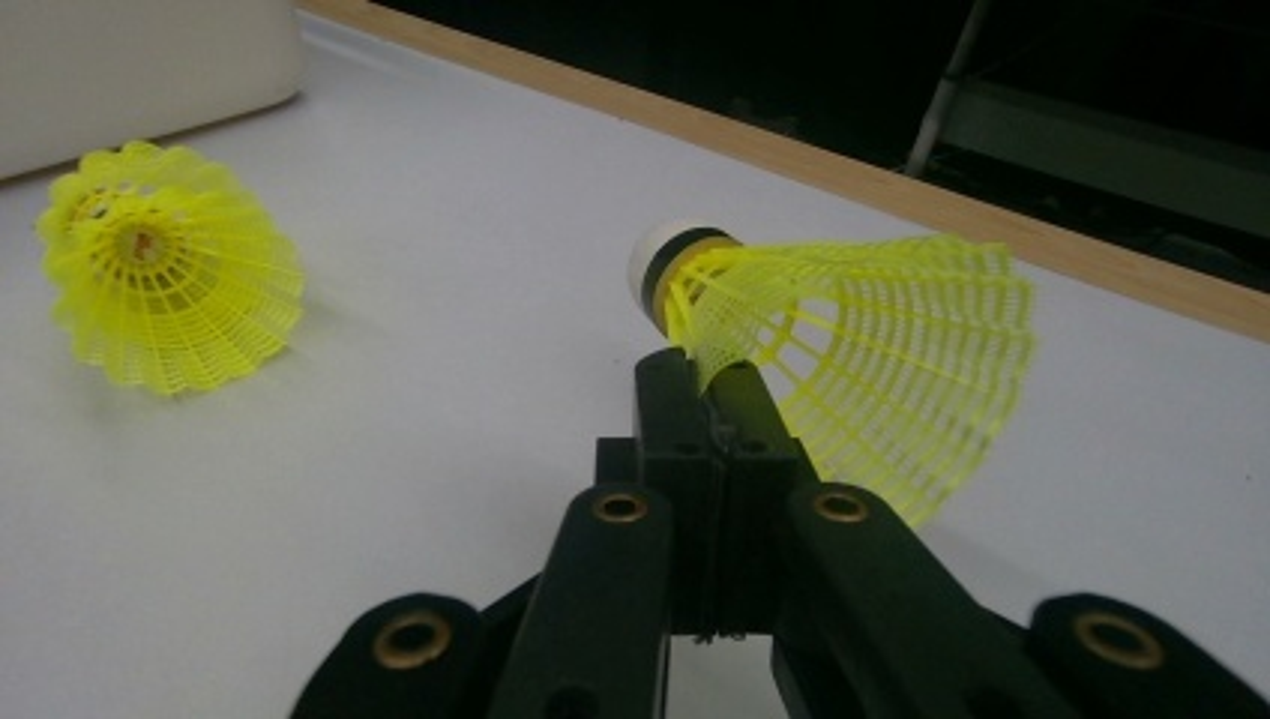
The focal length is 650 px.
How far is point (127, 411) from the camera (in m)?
0.200
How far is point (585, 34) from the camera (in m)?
1.439
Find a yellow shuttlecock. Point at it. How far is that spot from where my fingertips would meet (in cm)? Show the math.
Where the fingertips would meet: at (685, 397), depth ≈ 11.2 cm
Yellow shuttlecock: at (169, 256), depth ≈ 22.2 cm
Ahead = object depth − fingertip depth = 22.2 − 11.2 = 11.0 cm
Right of the fingertips ≈ -16.8 cm
Down from the fingertips ≈ -4.2 cm
Distance = √(ahead² + right² + down²) = √(11.0² + (-16.8)² + (-4.2)²) = 20.5 cm
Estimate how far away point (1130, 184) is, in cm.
136.8
